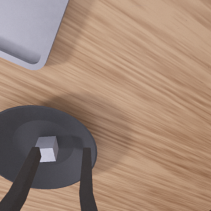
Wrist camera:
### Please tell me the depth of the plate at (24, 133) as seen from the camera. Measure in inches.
Approx. 9.8 in

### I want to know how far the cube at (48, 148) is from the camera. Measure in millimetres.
Approx. 233 mm

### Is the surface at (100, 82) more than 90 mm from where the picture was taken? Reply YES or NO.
YES

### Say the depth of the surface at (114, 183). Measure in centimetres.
Approx. 33.3 cm

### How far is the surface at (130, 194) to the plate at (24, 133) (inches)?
Approx. 10.0 in

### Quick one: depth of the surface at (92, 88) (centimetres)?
Approx. 22.7 cm

